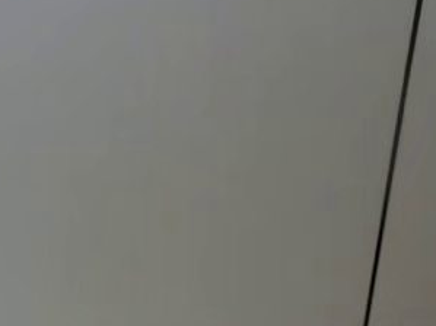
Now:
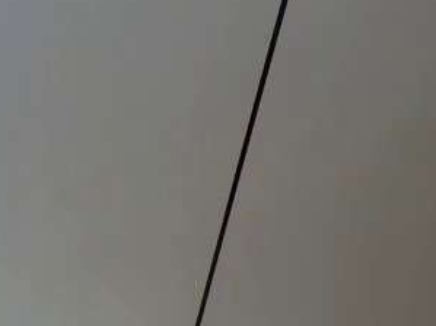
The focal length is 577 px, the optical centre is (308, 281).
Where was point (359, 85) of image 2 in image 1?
out of view
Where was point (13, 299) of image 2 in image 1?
out of view
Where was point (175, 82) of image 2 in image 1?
[325, 222]
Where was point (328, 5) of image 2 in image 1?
out of view
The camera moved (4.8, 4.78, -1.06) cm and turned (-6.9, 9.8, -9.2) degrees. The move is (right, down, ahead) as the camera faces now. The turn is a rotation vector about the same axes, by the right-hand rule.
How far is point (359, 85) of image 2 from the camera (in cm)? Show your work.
In image 1: out of view, so can't triangulate
Depth by eye: about 40.1 cm
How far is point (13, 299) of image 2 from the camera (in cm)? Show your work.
In image 1: out of view, so can't triangulate
Depth by eye: about 47.5 cm
